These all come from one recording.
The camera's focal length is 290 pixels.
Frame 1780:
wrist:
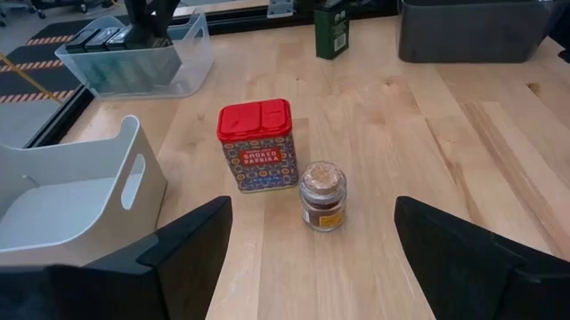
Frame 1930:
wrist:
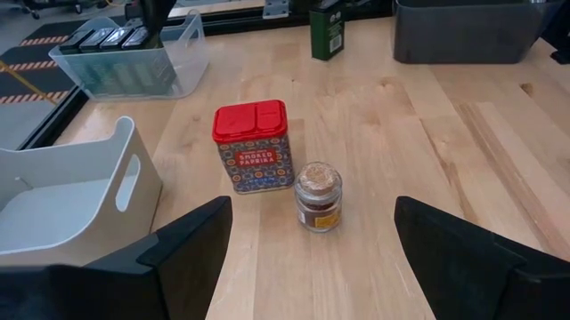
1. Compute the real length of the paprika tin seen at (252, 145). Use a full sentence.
The longest visible dimension of the paprika tin seen at (252, 145) is 89 mm.
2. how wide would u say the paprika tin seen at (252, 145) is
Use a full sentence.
The real-world width of the paprika tin seen at (252, 145) is close to 62 mm.
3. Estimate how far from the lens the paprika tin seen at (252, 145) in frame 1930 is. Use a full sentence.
Looking through the camera, the paprika tin seen at (252, 145) in frame 1930 is about 254 mm away.
